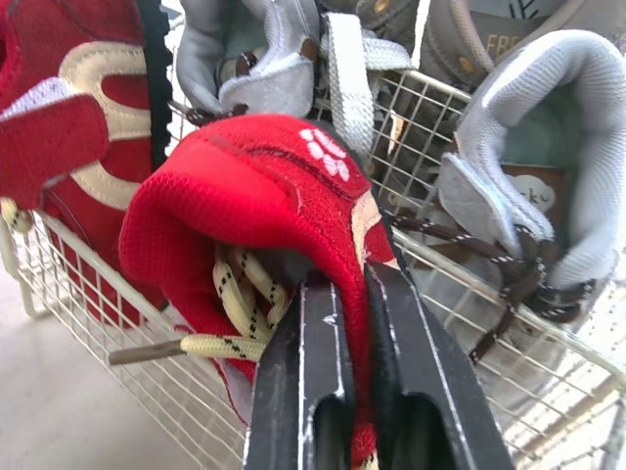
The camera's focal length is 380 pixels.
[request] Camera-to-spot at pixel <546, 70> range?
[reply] about 11.9 cm
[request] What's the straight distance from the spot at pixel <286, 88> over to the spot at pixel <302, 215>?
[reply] about 10.5 cm
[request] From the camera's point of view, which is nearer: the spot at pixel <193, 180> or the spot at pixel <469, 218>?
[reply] the spot at pixel <193, 180>
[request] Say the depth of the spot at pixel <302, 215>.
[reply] about 8.1 cm
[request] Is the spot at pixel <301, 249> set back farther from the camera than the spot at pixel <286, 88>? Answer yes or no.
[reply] no
